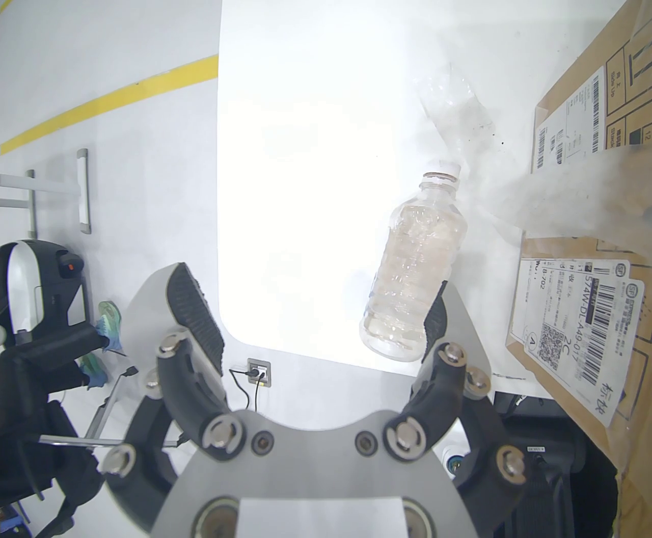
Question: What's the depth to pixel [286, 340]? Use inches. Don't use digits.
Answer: thirteen inches

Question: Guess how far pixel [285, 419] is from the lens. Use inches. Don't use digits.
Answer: forty-one inches

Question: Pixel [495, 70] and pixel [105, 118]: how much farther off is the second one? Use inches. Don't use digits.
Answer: thirty-nine inches

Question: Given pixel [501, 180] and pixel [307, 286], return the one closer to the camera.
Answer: pixel [501, 180]

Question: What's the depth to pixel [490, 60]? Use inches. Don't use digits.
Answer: nine inches

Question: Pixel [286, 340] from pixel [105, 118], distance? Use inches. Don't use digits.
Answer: sixty-six inches

